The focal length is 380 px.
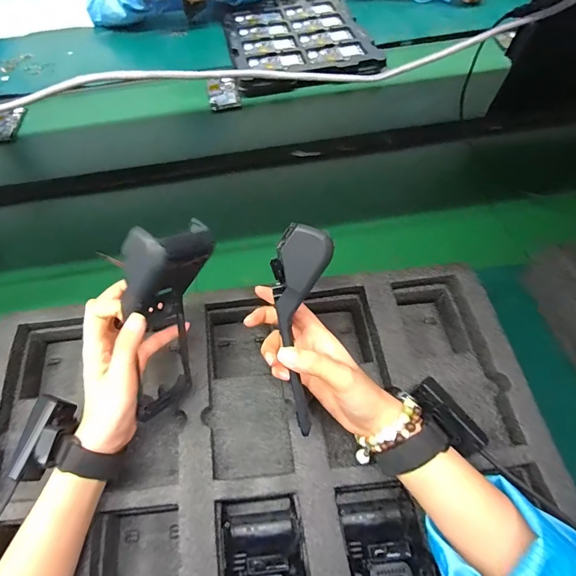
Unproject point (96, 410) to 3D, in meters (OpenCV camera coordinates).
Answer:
(-0.167, 0.106, 0.318)

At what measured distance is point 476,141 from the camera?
0.755m

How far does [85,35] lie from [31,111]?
1.357ft

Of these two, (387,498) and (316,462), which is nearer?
(316,462)

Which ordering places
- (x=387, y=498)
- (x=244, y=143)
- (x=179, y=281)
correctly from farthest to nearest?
(x=244, y=143) > (x=387, y=498) > (x=179, y=281)

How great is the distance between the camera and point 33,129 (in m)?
0.764

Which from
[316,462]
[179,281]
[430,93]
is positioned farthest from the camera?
[430,93]

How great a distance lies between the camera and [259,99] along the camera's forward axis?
0.802 meters

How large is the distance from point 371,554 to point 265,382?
7.35 inches

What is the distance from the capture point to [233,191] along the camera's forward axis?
618 mm

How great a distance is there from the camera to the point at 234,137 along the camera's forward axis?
0.983m

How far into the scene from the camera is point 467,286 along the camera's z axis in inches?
19.48

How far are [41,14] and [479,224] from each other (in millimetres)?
1634

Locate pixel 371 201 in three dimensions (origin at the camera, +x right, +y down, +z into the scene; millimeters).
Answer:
(129, -143, 633)

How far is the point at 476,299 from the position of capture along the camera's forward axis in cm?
48.7

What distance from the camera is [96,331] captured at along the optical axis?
1.034 ft

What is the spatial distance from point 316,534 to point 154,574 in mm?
180

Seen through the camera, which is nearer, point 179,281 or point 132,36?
point 179,281

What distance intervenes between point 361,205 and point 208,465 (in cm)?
44.1

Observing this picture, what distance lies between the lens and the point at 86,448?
0.315 meters

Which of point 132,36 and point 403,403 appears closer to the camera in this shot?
point 403,403

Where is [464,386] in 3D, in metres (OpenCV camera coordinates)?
(0.191, 0.108, 0.469)

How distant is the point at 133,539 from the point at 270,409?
201 millimetres
